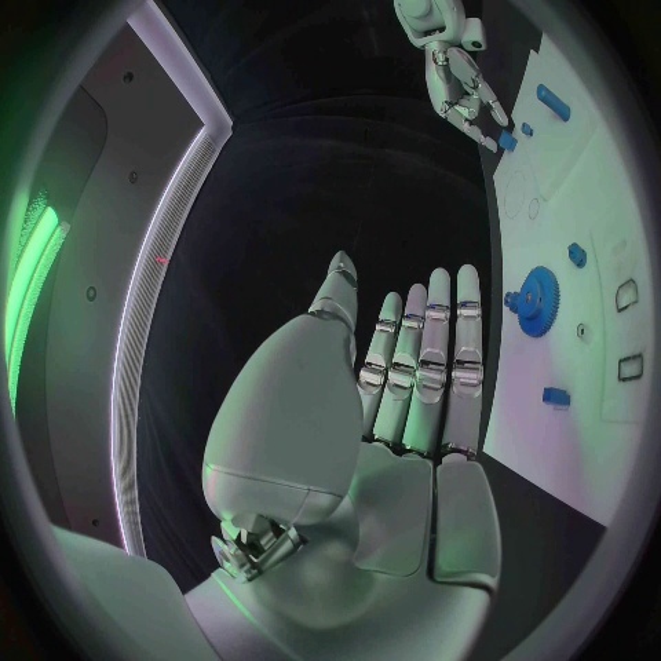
Operator: In terms of depth, which comes first from the camera: the spot at column 343, row 139 or the spot at column 479, row 182?
A: the spot at column 479, row 182 B: the spot at column 343, row 139
Robot: A: the spot at column 479, row 182
Operator: Tell me how far into the scene the spot at column 178, row 391 sits, measured from the camera.
A: 27 centimeters B: 66 centimeters C: 17 centimeters D: 42 centimeters
Robot: B: 66 centimeters
Operator: Given the spot at column 249, row 163 and the spot at column 481, row 216, return the one farther from the camera.
A: the spot at column 249, row 163 B: the spot at column 481, row 216
Robot: A: the spot at column 249, row 163
Operator: please estimate depth for the spot at column 331, row 192
A: 67 centimeters B: 133 centimeters
Robot: A: 67 centimeters
Operator: Could you work out the distance between the spot at column 349, row 142 and the spot at column 178, row 391?
A: 45 centimeters B: 74 centimeters C: 198 centimeters D: 121 centimeters
Robot: D: 121 centimeters
Operator: Q: distance between the spot at column 343, row 139 and the spot at column 481, row 216?
A: 40 centimeters B: 14 centimeters C: 24 centimeters D: 68 centimeters
Robot: D: 68 centimeters
